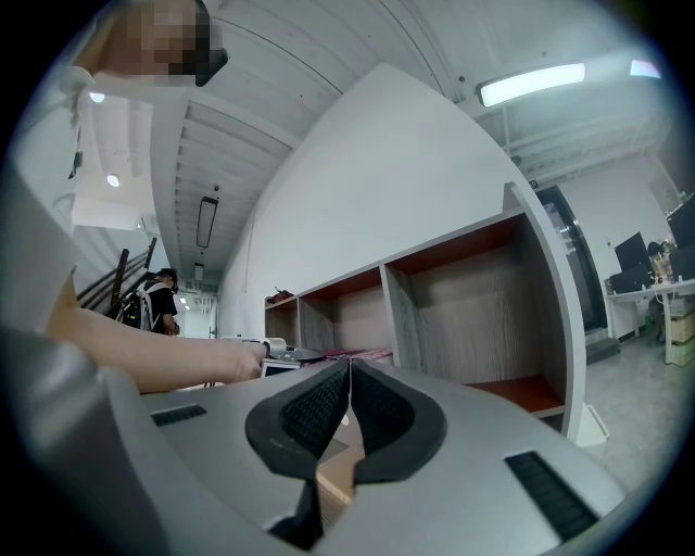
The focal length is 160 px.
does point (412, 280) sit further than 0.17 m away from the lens Yes.
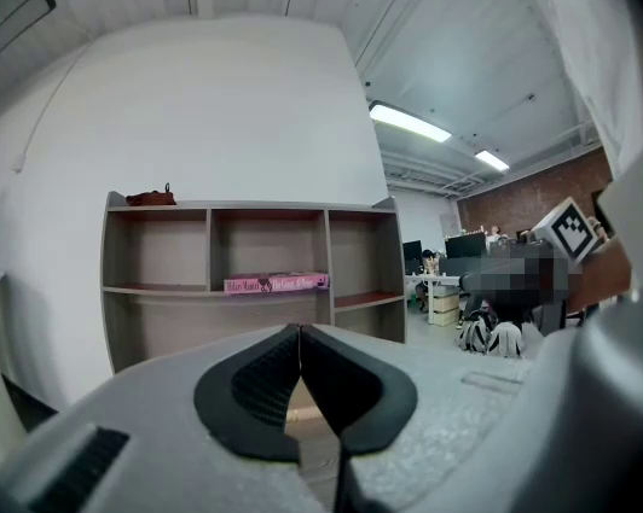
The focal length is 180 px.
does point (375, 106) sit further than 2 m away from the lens No.
